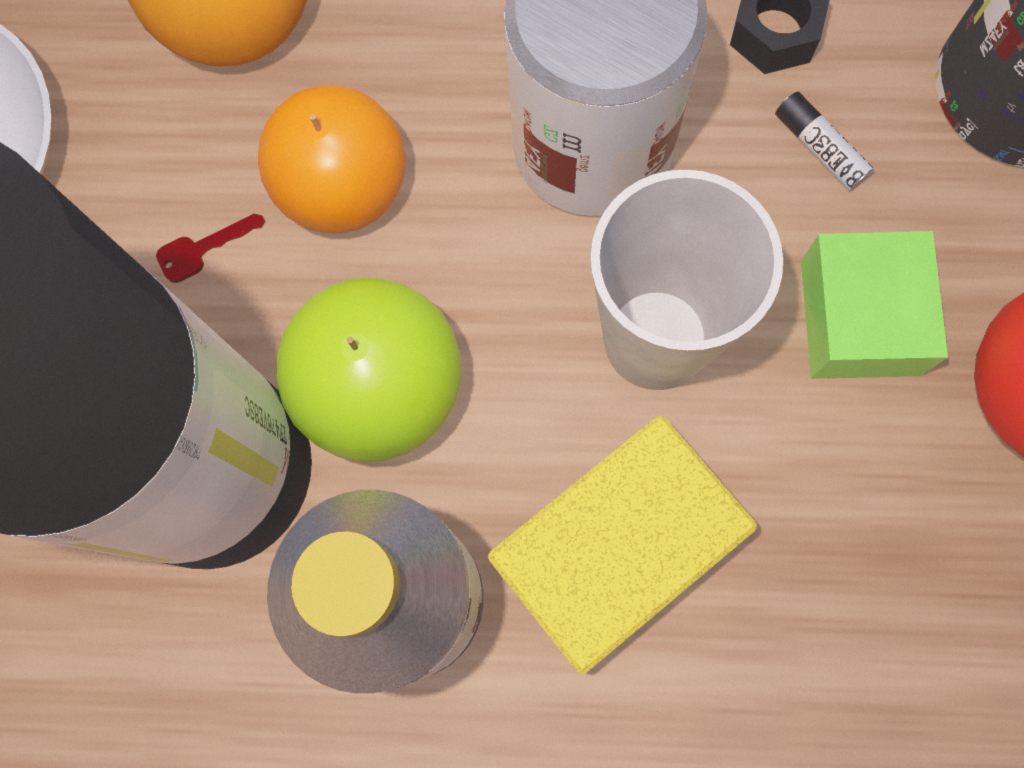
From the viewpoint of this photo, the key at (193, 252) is 47.3 cm away.
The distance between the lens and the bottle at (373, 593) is 30.3 cm.
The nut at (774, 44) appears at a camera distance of 46.9 cm.
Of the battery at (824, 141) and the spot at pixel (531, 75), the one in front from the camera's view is the spot at pixel (531, 75).
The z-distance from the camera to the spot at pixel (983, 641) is 42.6 cm.
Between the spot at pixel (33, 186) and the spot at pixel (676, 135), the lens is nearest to the spot at pixel (33, 186).
